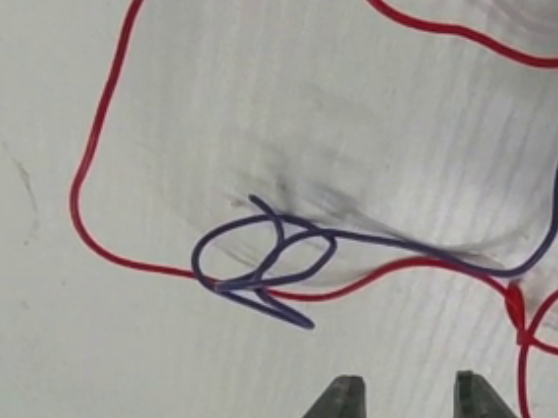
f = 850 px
How much depth separates point (x=318, y=227) from point (x=174, y=383), in meters? No need to be exact.

0.07

Given point (x=284, y=54) and point (x=219, y=271), return the one closer to the camera.

point (x=284, y=54)

Which of these is closer to the viewer: point (x=377, y=26) or point (x=95, y=0)?

point (x=377, y=26)

From where this photo was taken, how far away is point (x=338, y=273), in meters? No need to be exact.

0.23

